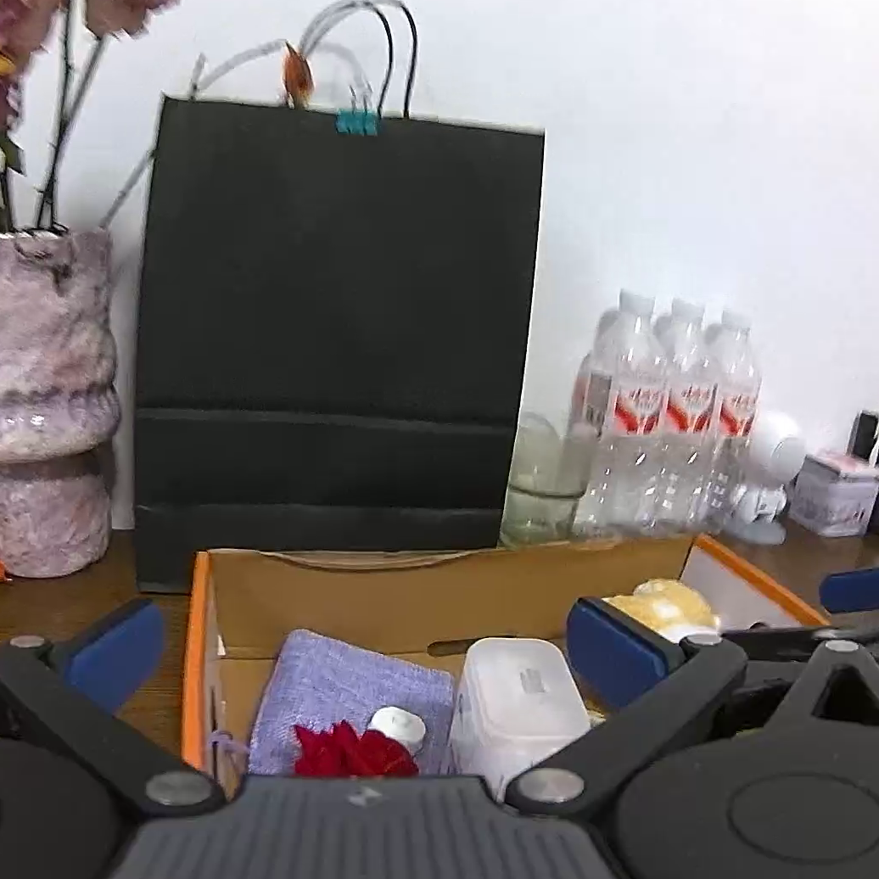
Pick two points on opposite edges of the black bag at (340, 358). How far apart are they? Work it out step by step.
True size ≈ 25.3 cm
Endpoints: (138, 341), (522, 375)
Apparent size = √((522 − 138)² + (375 − 341)²) = 386 px
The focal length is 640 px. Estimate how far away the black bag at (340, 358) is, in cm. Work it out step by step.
Depth = focal length × true size / apparent size = 640 × 25.3 / 386 = 41.9 cm
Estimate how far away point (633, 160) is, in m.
0.51
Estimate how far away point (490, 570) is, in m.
0.37
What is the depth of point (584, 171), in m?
0.51
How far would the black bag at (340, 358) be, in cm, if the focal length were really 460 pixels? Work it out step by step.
Depth = focal length × true size / apparent size = 460 × 25.3 / 386 = 30.2 cm
